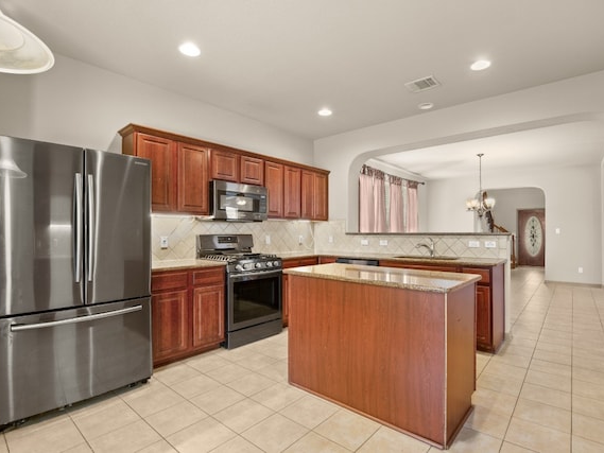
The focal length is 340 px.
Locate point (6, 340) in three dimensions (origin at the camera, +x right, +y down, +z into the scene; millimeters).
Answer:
(-1853, 714, 2172)

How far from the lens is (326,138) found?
5619 millimetres

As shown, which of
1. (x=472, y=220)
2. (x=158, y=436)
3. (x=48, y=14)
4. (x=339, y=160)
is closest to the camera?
(x=158, y=436)

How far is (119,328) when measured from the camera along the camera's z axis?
8.73 feet

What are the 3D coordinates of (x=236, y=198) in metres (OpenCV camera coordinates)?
(-0.77, -0.33, 4.00)

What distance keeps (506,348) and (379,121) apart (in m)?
3.25

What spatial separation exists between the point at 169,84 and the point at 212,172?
3.32ft

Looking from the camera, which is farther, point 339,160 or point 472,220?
point 472,220

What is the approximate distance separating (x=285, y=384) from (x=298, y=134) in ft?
12.6

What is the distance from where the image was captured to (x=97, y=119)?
3266 millimetres

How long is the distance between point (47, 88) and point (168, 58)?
41.5 inches

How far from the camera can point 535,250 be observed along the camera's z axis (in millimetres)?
11596

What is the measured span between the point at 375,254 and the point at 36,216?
3.87 metres

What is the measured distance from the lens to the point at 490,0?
227 cm

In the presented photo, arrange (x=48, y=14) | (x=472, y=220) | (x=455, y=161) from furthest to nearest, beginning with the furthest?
(x=472, y=220) > (x=455, y=161) > (x=48, y=14)

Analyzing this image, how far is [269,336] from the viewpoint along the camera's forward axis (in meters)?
4.02

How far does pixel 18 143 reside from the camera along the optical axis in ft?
7.31

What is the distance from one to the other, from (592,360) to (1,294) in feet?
15.9

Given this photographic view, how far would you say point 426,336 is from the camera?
76.9 inches

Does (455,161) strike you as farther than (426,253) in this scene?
Yes

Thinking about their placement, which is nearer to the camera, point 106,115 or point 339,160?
point 106,115

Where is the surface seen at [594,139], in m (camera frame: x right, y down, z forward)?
(5.01, -1.49, 5.62)

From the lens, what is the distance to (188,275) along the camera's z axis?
3.32 metres
